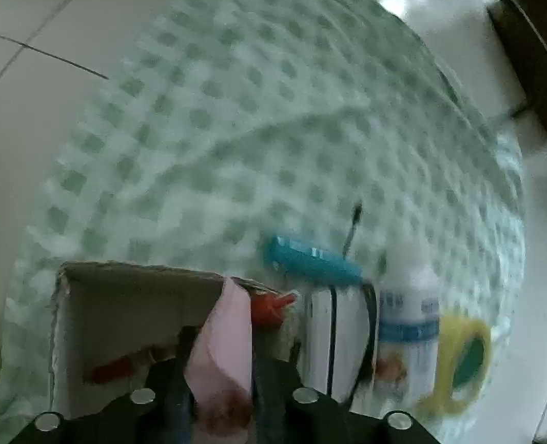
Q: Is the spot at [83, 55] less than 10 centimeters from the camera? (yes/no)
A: no
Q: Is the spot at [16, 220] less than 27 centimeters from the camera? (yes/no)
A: yes
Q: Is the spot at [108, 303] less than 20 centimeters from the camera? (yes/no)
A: yes
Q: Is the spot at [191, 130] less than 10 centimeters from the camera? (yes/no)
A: no
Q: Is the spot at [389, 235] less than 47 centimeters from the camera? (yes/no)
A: yes
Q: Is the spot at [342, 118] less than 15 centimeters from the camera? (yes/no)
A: no
